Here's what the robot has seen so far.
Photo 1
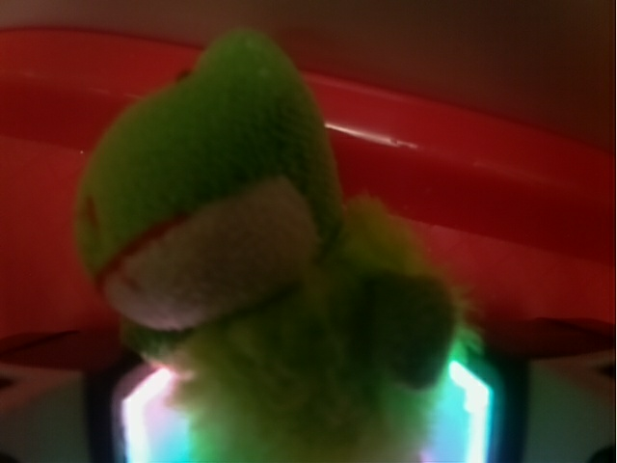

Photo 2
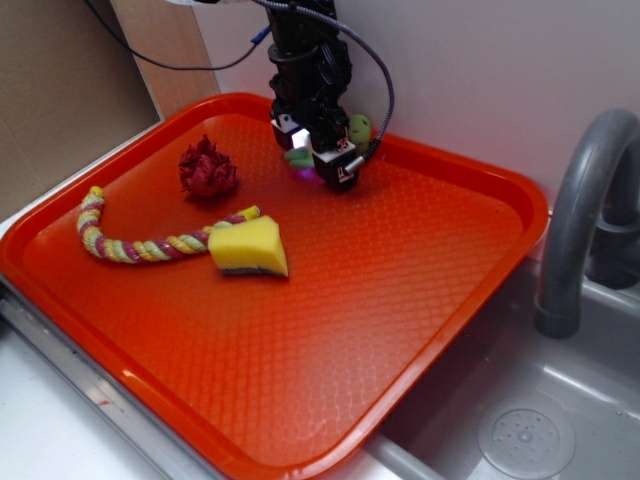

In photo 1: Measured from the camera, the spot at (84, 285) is 68 mm away.
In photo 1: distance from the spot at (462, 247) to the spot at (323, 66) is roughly 55 mm
